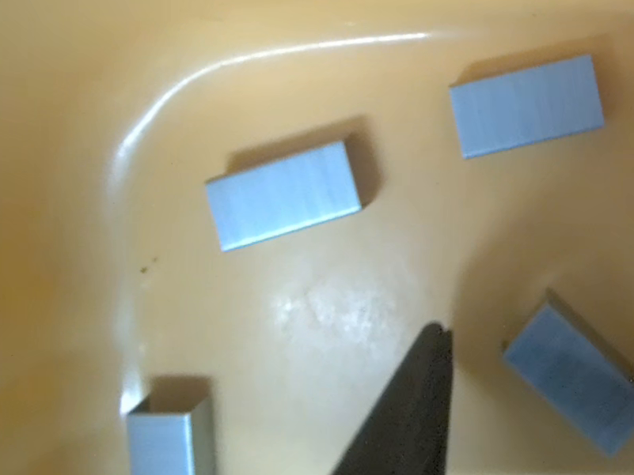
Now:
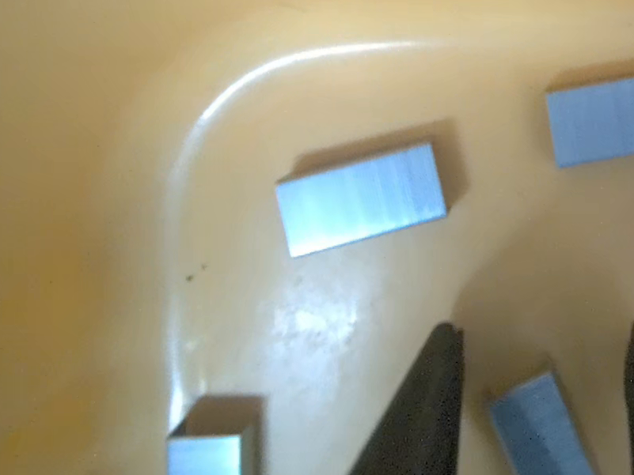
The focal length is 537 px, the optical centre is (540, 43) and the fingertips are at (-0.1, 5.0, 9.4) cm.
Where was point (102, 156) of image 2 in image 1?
[47, 164]
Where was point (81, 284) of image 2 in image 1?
[37, 279]
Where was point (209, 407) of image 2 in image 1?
[162, 386]
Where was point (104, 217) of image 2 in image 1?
[54, 219]
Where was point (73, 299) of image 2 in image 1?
[29, 293]
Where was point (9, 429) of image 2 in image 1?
out of view
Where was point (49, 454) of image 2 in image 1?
[17, 428]
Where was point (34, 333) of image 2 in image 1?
out of view
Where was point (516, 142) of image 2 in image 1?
[428, 135]
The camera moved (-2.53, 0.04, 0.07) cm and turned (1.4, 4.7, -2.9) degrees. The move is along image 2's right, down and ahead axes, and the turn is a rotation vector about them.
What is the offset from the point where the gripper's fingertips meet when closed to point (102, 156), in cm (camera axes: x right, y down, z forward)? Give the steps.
In image 1: (47, 164)
Lens distortion: small
With the camera's turn undone = (47, 164) rotated by (-1.4, -4.7, 2.9) degrees = (-51, 160)
Shift in x = -51 − 102 = -153 px
Pixels from centre = -51 − 540 = -591 px
Depth = (focal length × move right − pixels from centre × move ahead) ÷ shift = (537 × (-2.53) − (-591) × 0.07) ÷ (-153) = (-1358.61 − (-41.37)) ÷ (-153) = -1317.24 ÷ (-153) = 8.6 cm
Right of the camera = (x − centre x) × depth ÷ focal length = (102 − 540) × 8.6 ÷ 537 = -7.0 cm
Down from the camera = (y − centre y) × depth ÷ focal length = (156 − 43) × 8.6 ÷ 537 = 1.8 cm
From the fingertips = (right, down, depth) − fingertips = (-7.0, 1.8, 8.6) − (-0.1, 5.0, 9.4) = (-6.9, -3.2, -0.8) cm
Would the fingertips close on that exact spot? no
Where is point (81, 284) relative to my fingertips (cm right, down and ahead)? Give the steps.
In image 1: (37, 279)
Lens distortion: small
With the camera's turn undone = (37, 279) rotated by (-1.4, -4.7, 2.9) degrees = (-73, 287)
Shift in x = -73 − 81 = -154 px
Pixels from centre = -73 − 540 = -613 px
Depth = (focal length × move right − pixels from centre × move ahead) ÷ shift = (537 × (-2.53) − (-613) × 0.07) ÷ (-154) = (-1358.61 − (-42.91)) ÷ (-154) = -1315.7 ÷ (-154) = 8.5 cm
Right of the camera ≈ -7.2 cm
Down from the camera ≈ 3.6 cm
From the fingertips = (right, down, depth) − fingertips = (-7.2, 3.6, 8.5) − (-0.1, 5.0, 9.4) = (-7.1, -1.4, -0.9) cm
Would the fingertips close on that exact spot? no
